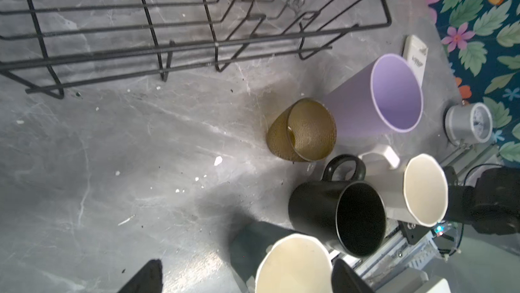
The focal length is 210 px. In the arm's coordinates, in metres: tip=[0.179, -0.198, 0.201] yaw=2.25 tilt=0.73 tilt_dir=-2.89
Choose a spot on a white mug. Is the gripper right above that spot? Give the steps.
White mug: at (423, 197)
Going straight down, the gripper lands at: (192, 221)
Error right in the image ~ 0.292 m
Error up in the image ~ 0.026 m
Image right, in the arm's axes = (cos(yaw), sin(yaw)) = (cos(2.25), sin(2.25)) = (-0.628, 0.778)
Image up, in the arm's axes = (-sin(yaw), cos(yaw)) = (-0.778, -0.628)
Move = error right * image right + error up * image up = 0.292 * (-0.628, 0.778) + 0.026 * (-0.778, -0.628) = (-0.204, 0.211) m
Goal = tip + move = (0.179, -0.198) + (-0.204, 0.211) = (-0.025, 0.013) m
Length of the move = sqrt((-0.204)**2 + 0.211**2) = 0.293 m
Lined up (within 0.02 m)? 0.293 >= 0.02, so no
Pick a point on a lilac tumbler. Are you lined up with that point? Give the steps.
Lilac tumbler: at (374, 105)
Going straight down, the gripper lands at: (192, 221)
Error right in the image ~ 0.169 m
Error up in the image ~ 0.118 m
Image right, in the arm's axes = (cos(yaw), sin(yaw)) = (cos(2.25), sin(2.25)) = (-0.628, 0.778)
Image up, in the arm's axes = (-sin(yaw), cos(yaw)) = (-0.778, -0.628)
Move = error right * image right + error up * image up = 0.169 * (-0.628, 0.778) + 0.118 * (-0.778, -0.628) = (-0.198, 0.057) m
Goal = tip + move = (0.179, -0.198) + (-0.198, 0.057) = (-0.019, -0.141) m
Length of the move = sqrt((-0.198)**2 + 0.057**2) = 0.206 m
Lined up (within 0.02 m)? 0.206 >= 0.02, so no
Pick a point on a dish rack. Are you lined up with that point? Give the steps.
Dish rack: at (225, 5)
Going straight down, the gripper lands at: (192, 221)
Error right in the image ~ 0.034 m
Error up in the image ~ 0.292 m
Image right, in the arm's axes = (cos(yaw), sin(yaw)) = (cos(2.25), sin(2.25)) = (-0.628, 0.778)
Image up, in the arm's axes = (-sin(yaw), cos(yaw)) = (-0.778, -0.628)
Move = error right * image right + error up * image up = 0.034 * (-0.628, 0.778) + 0.292 * (-0.778, -0.628) = (-0.249, -0.157) m
Goal = tip + move = (0.179, -0.198) + (-0.249, -0.157) = (-0.070, -0.355) m
Length of the move = sqrt((-0.249)**2 + (-0.157)**2) = 0.294 m
Lined up (within 0.02 m)? 0.294 >= 0.02, so no
